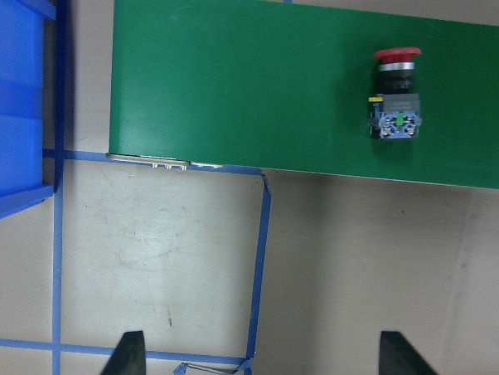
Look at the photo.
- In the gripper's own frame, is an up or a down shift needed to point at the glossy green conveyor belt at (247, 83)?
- Up.
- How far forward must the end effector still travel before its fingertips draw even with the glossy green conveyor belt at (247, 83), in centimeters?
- 21.9 centimeters.
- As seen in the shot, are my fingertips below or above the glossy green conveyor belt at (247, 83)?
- Below.
